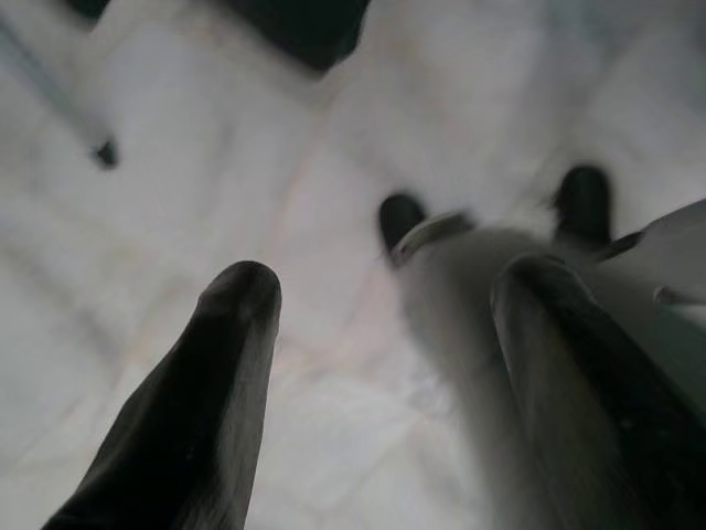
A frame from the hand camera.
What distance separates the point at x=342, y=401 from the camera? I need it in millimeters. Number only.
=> 614
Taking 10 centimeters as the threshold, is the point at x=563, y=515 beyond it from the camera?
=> Nope
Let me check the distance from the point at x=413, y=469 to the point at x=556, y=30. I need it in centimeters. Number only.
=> 60.2
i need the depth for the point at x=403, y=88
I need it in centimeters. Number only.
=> 53.4
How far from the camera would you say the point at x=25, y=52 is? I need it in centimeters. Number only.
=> 45.6
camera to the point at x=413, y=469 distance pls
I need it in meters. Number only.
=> 0.629
